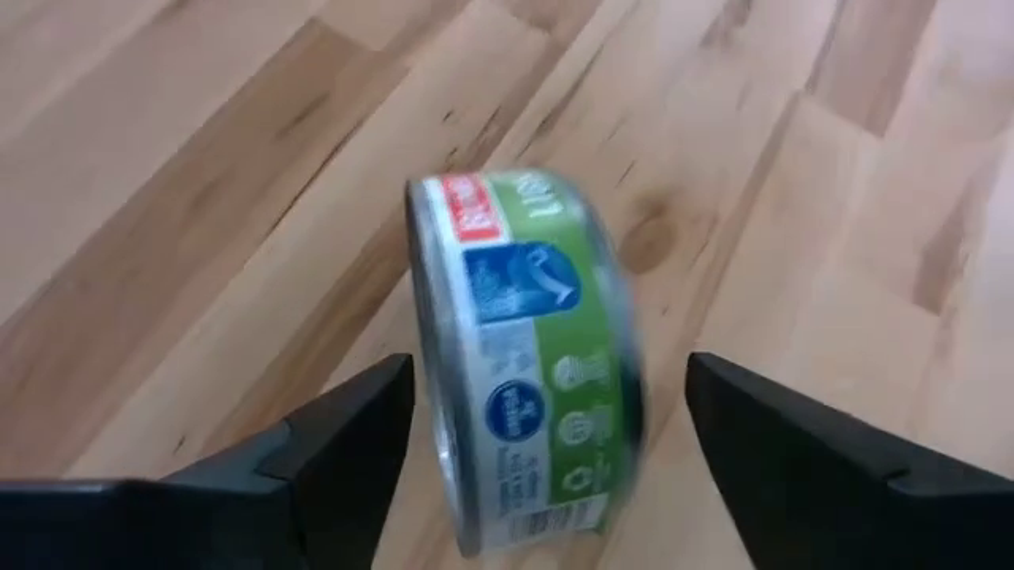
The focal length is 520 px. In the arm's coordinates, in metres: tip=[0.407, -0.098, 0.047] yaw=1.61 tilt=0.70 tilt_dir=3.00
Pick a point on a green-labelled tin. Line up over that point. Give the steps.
Green-labelled tin: pixel (523, 300)
Where the gripper would land: (557, 379)
Offset right in the image ~ -0.012 m
Offset up in the image ~ 0.008 m
Image right, in the arm's axes = (cos(yaw), sin(yaw)) = (cos(1.61), sin(1.61)) = (-0.039, 0.999)
Image up, in the arm's axes = (-sin(yaw), cos(yaw)) = (-0.999, -0.039)
Move = offset right * image right + offset up * image up = -0.012 * (-0.039, 0.999) + 0.008 * (-0.999, -0.039) = (-0.008, -0.012) m
Goal = tip + move = (0.407, -0.098) + (-0.008, -0.012) = (0.399, -0.110) m
Distance to move = sqrt((-0.008)**2 + (-0.012)**2) = 0.014 m
Lined up to begin with (within 0.02 m)? 0.014 < 0.02, so yes
